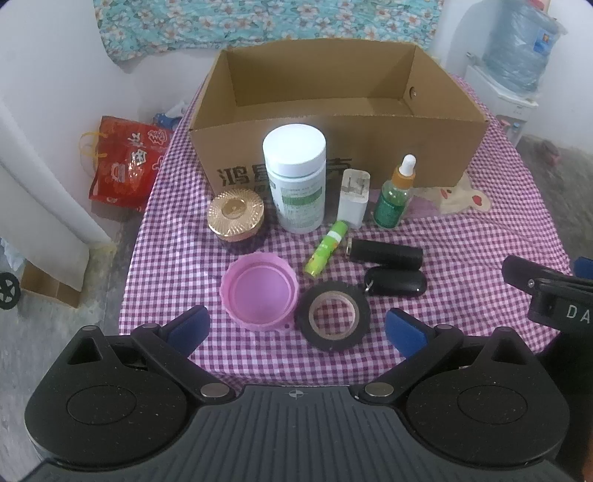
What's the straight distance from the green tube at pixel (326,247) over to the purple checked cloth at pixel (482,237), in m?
about 0.210m
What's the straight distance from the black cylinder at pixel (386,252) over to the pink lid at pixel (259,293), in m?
about 0.139m
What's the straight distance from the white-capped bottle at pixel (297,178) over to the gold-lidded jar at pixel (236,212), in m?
about 0.081m
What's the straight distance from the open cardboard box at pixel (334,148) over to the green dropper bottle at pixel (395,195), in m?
about 0.080m
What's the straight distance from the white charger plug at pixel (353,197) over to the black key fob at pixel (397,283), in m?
about 0.099m
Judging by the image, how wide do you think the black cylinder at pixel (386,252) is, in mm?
about 25mm
